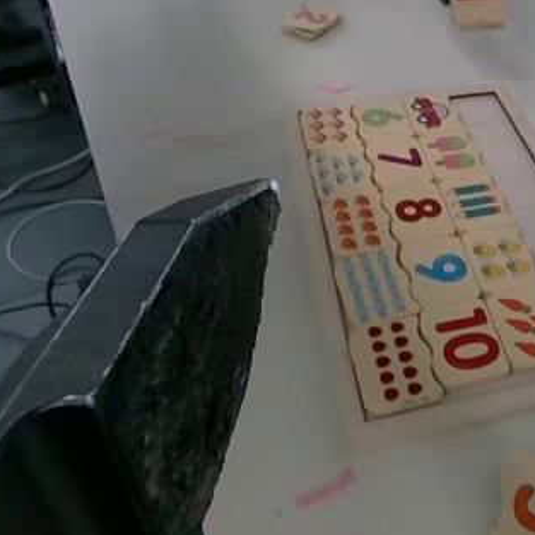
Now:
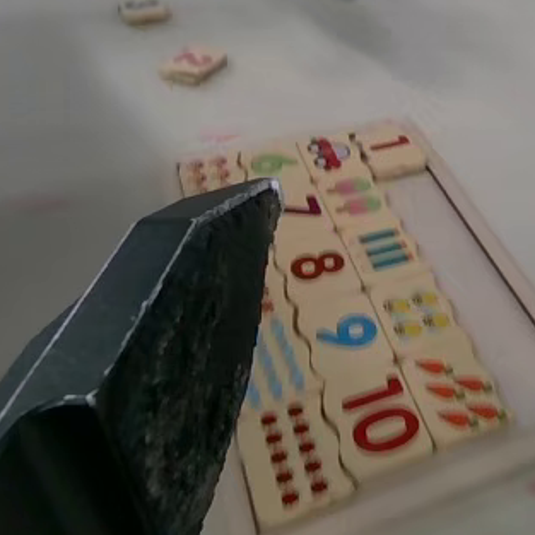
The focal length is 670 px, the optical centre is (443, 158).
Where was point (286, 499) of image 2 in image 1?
[388, 395]
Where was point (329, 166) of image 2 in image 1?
[430, 124]
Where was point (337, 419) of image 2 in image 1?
[431, 338]
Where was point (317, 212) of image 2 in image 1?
[418, 164]
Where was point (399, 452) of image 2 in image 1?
[481, 369]
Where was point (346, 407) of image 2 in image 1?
[438, 329]
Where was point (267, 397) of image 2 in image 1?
[374, 314]
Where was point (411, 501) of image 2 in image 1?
[489, 410]
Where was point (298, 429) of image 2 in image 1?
[399, 342]
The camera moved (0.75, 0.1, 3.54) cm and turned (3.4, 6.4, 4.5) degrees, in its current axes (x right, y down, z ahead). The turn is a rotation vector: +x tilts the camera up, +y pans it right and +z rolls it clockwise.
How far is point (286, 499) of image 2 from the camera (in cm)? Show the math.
Match in image 1: (388, 395)
Lens distortion: too large to triangulate
Estimated depth ≈ 19.1 cm
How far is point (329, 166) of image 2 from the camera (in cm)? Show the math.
Match in image 1: (430, 124)
Lens distortion: small
Without the rotation = (430, 124) rotated by (-3.4, -6.4, -4.5) degrees = (354, 168)
Parallax in x = 354 - 329 = 25 px
Pixels from centre = 354 - 443 = -89 px
Depth = (focal length × move right - pixels from centre × move ahead) / parallax = (670 × 0.75 - (-89) × 3.54) / 25 = (502.5 - (-315.06)) / 25 = 817.56 / 25 = 32.7 cm
